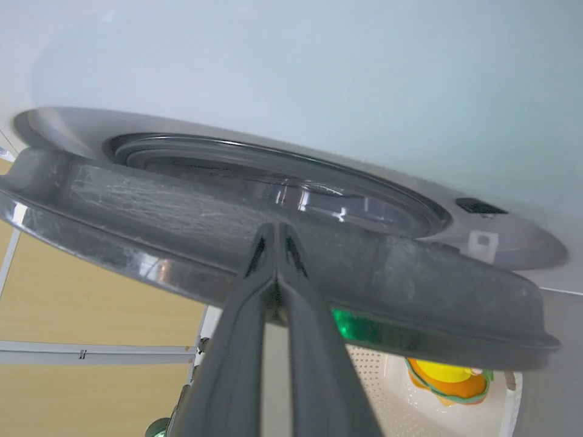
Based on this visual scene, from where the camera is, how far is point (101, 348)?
3.522 feet

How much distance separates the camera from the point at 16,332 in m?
0.91

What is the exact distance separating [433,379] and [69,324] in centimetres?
114.7

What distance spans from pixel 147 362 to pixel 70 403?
11.28 inches

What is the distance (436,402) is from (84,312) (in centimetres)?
111.8

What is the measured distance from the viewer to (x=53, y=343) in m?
0.98

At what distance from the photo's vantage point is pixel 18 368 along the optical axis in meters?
0.91

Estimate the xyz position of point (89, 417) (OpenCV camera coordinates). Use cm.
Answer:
(-77.7, 76.9, 107.6)

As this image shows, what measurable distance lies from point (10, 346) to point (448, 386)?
1.26m

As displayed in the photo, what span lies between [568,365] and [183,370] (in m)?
1.29

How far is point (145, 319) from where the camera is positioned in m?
1.15

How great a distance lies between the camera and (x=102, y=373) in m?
1.09

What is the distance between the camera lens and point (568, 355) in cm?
46.8

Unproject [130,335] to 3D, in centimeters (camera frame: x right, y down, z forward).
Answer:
(-63.5, 46.3, 113.0)

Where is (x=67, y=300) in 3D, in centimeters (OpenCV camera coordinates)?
(-78.5, 29.0, 98.5)

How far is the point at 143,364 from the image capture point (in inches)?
46.25

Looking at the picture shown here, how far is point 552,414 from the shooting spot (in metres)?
0.47

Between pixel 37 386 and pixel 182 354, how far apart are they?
514 mm
